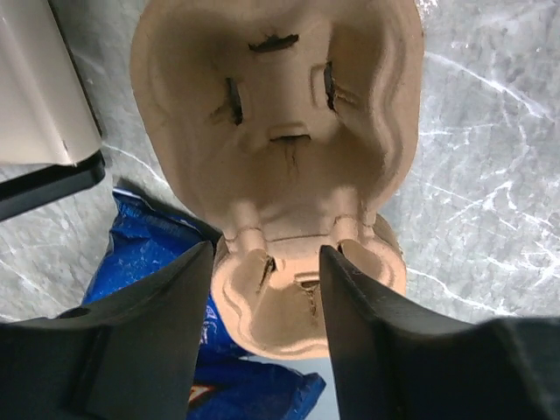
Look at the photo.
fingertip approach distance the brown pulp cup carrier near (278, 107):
7 cm
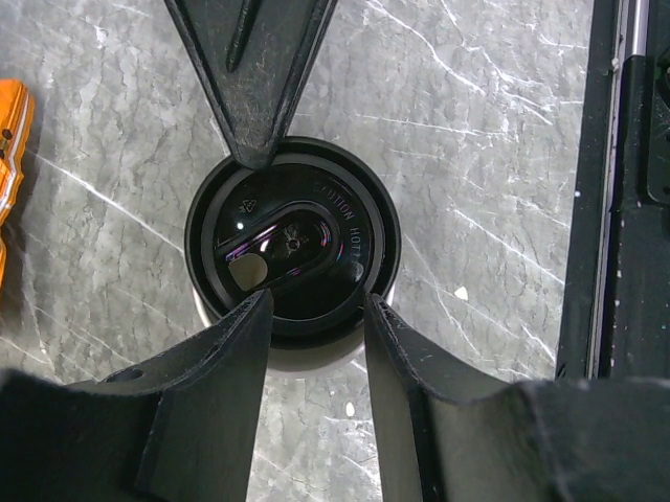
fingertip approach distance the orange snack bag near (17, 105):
14 cm
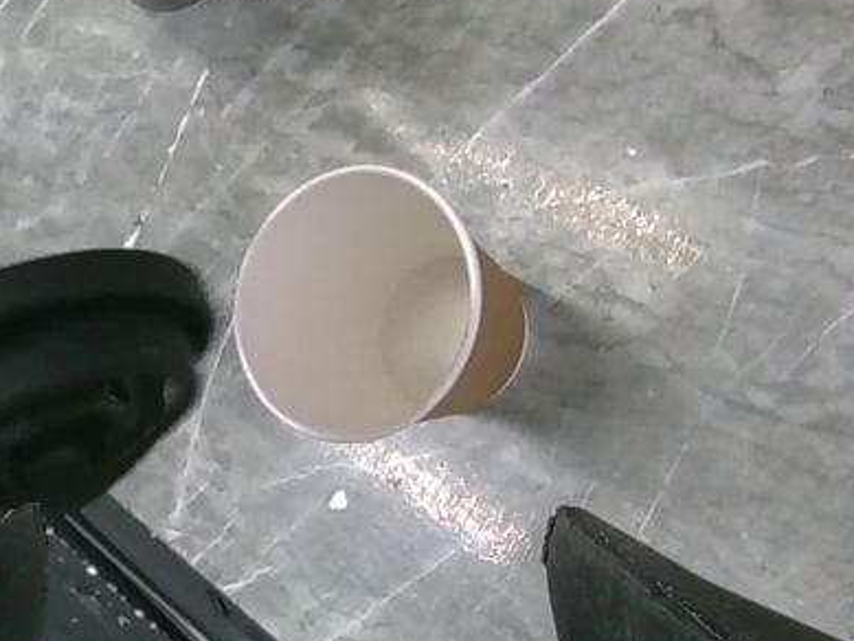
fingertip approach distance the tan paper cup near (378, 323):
19 cm
